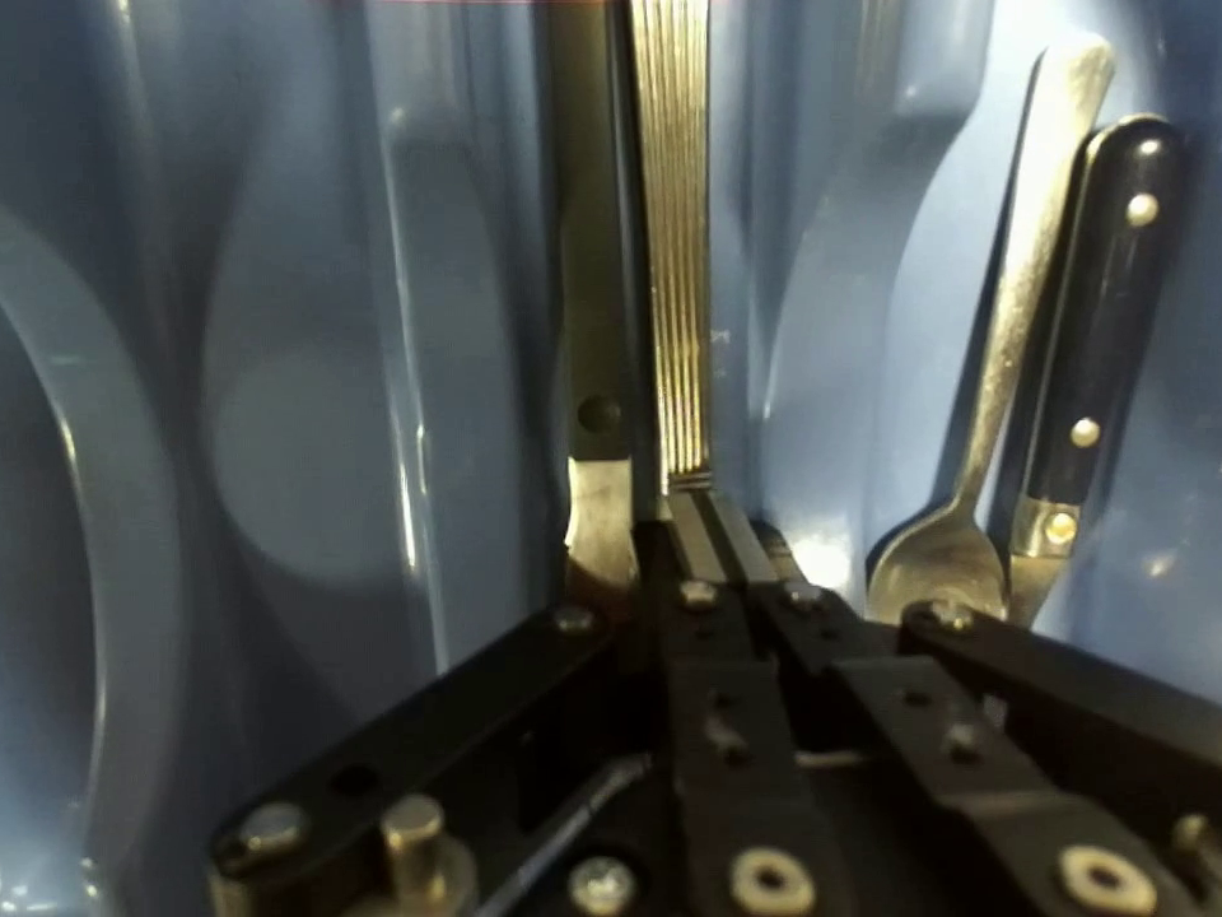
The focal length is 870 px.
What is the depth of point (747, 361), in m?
0.167
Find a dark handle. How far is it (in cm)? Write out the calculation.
Position in the image: (1125, 205)
Edge pixels: (1073, 504), (1142, 116)
Apparent span = sqrt((1142 - 1073)^2 + (504 - 116)^2) = 394 px
Real span: about 7.0 cm
Distance = focal length * real span / apparent span = 870 * 7.0 / 394 = 15.5 cm
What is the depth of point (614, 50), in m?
0.145
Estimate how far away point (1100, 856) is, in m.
0.072
